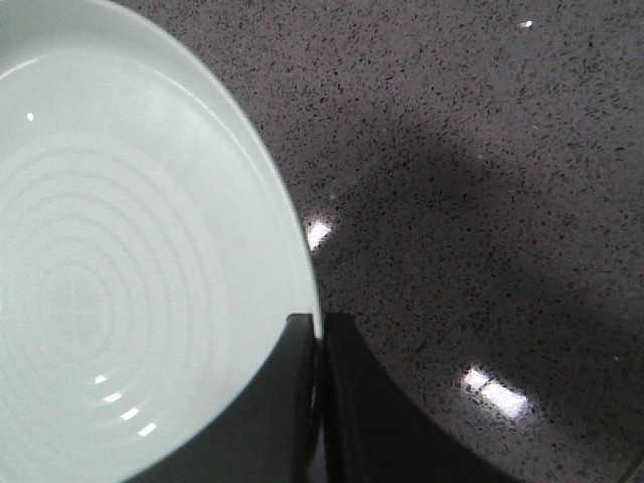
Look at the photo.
Which one's further back, the plate at (122, 262) or point (607, 297)? Answer in a sentence. Answer: Of the pair the plate at (122, 262) and point (607, 297), the one farther out is point (607, 297).
Which one's further back, point (499, 161) or point (242, 308)? Answer in a sentence. Answer: Of the pair point (499, 161) and point (242, 308), the one farther out is point (499, 161).
Which one's further back, point (140, 334) or point (429, 180)? Answer in a sentence. Answer: Of the pair point (140, 334) and point (429, 180), the one farther out is point (429, 180).
Estimate the camera's range to point (11, 83). I need it in cm. Answer in a sentence. Answer: The camera is separated from point (11, 83) by 15.7 cm.
Please tell me the depth of point (34, 122) as seen from the camera. I need it in cm. Answer in a sentence. Answer: The range from the camera to point (34, 122) is 15.6 cm.
